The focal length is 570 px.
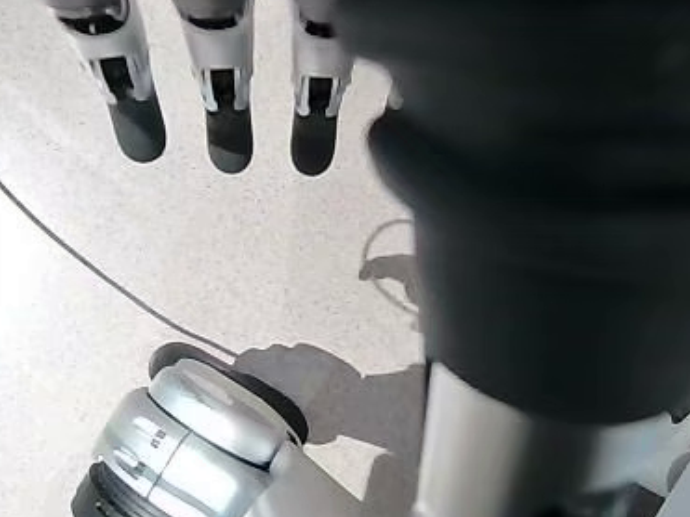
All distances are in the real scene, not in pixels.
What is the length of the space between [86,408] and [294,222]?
0.306 meters

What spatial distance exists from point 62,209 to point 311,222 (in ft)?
0.893

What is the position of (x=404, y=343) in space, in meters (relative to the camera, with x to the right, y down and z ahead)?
(0.067, 0.099, 0.676)

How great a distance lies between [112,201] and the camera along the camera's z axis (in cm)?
58.9

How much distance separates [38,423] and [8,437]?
0.105ft

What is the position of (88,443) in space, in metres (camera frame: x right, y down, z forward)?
(-0.266, 0.191, 0.545)

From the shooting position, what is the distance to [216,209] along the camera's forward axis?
62.7cm

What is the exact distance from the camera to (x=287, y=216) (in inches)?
25.70

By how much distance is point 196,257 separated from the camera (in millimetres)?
612

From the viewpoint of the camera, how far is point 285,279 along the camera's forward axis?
0.642 metres

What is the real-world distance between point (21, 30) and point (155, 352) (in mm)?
358

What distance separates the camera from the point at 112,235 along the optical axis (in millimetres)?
584

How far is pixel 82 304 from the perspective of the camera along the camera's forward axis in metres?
0.563

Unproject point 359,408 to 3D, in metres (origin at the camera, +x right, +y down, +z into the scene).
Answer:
(0.016, 0.171, 0.649)

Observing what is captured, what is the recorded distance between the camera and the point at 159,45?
0.630 m

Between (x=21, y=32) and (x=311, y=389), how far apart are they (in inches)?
19.13

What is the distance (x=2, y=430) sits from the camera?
0.523m

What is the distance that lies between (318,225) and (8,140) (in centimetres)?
34.2
